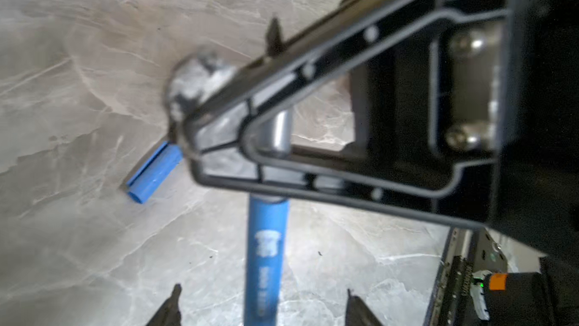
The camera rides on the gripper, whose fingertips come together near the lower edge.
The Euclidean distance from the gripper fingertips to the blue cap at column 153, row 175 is 0.130 m.
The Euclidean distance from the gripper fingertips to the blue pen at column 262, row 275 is 0.024 m.
